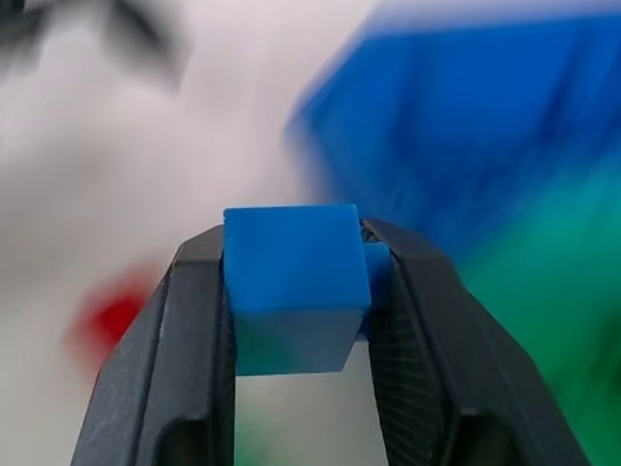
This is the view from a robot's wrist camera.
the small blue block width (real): 2.0 cm.
